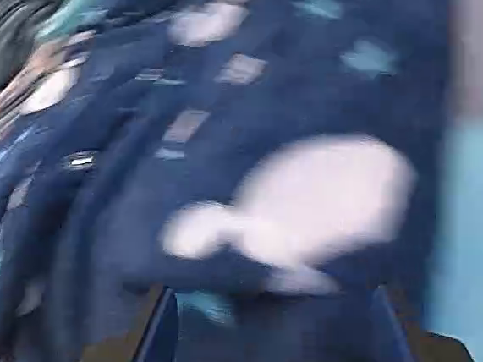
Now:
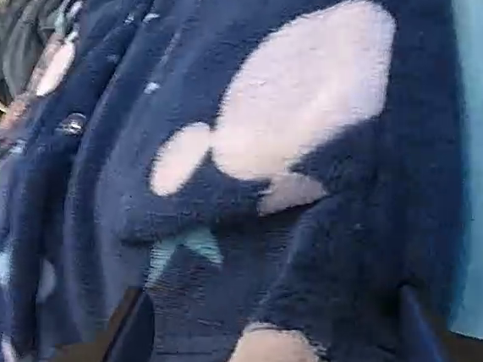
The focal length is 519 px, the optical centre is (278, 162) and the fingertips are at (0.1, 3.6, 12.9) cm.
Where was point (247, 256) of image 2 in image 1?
[250, 322]
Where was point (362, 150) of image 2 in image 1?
[365, 263]
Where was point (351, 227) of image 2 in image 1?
[347, 320]
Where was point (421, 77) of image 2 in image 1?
[417, 219]
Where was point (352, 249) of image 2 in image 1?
[345, 336]
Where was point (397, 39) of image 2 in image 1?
[407, 185]
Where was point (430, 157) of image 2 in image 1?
[413, 279]
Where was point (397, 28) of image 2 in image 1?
[409, 176]
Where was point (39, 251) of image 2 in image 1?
[30, 270]
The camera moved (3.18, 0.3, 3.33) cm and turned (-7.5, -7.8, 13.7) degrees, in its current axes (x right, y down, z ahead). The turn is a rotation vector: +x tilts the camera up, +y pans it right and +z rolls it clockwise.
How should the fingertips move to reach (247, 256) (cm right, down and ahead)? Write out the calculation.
Same point in image 1: (250, 322)
Lens distortion: small
With the camera's turn undone = (250, 322) rotated by (7.5, 7.8, -13.7) degrees = (350, 245)
Disparity in x = 350 − 247 = 103 px
Pixels from centre = 350 − 278 = 72 px
Depth = (focal length × move right − pixels from centre × move ahead) / disparity = (519 × 3.18 − 72 × 3.33) / 103 = (1650.42 − 239.76) / 103 = 1410.66 / 103 = 13.7 cm
Right of the camera = (x − centre x) × depth / focal length = (247 − 278) × 13.7 / 519 = -0.8 cm
Down from the camera = (y − centre y) × depth / focal length = (256 − 162) × 13.7 / 519 = 2.5 cm
From the fingertips = (right, down, depth) − fingertips = (-0.8, 2.5, 13.7) − (0.1, 3.6, 12.9) = (-0.9, -1.1, 0.8) cm
Would closing now pinch that exact spot? maybe
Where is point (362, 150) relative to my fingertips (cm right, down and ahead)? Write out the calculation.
Same point in image 1: (365, 263)
Lens distortion: small
With the camera's turn undone = (365, 263) rotated by (7.5, 7.8, -13.7) degrees = (452, 164)
Disparity in x = 452 − 362 = 90 px
Pixels from centre = 452 − 278 = 174 px
Depth = (focal length × move right − pixels from centre × move ahead) / disparity = (519 × 3.18 − 174 × 3.33) / 90 = (1650.42 − 579.42) / 90 = 1071 / 90 = 11.9 cm
Right of the camera = (x − centre x) × depth / focal length = (362 − 278) × 11.9 / 519 = 1.9 cm
Down from the camera = (y − centre y) × depth / focal length = (150 − 162) × 11.9 / 519 = -0.3 cm
From the fingertips = (right, down, depth) − fingertips = (1.9, -0.3, 11.9) − (0.1, 3.6, 12.9) = (1.8, -3.9, -1.0) cm
Would closing now pinch that exact spot? no
